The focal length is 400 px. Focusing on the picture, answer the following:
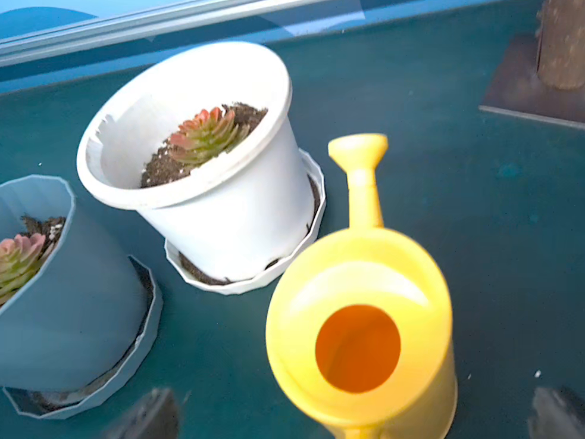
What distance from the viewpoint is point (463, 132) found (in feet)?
1.403

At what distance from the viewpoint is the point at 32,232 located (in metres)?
0.393

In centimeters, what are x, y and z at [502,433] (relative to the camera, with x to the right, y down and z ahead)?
(14.3, 13.3, 26.1)

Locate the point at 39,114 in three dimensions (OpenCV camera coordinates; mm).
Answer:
(-428, -173, 748)

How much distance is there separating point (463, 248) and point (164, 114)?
30.6cm

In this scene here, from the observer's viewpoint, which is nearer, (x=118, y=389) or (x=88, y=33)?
(x=118, y=389)

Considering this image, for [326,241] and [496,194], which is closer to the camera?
[326,241]

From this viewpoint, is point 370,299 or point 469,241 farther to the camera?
point 469,241

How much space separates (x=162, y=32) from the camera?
0.647m

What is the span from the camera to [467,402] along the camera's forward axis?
278 millimetres

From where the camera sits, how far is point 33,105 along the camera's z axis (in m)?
0.771

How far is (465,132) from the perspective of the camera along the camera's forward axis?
16.78 inches

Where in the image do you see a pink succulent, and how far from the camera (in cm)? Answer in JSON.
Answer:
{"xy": [3, 268], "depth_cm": 34.2}

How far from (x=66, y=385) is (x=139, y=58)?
54.2 centimetres

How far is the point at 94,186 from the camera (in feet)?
1.023

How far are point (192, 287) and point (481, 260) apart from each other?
275 mm

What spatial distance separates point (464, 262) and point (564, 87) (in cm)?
23.3

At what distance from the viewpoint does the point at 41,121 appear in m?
0.729
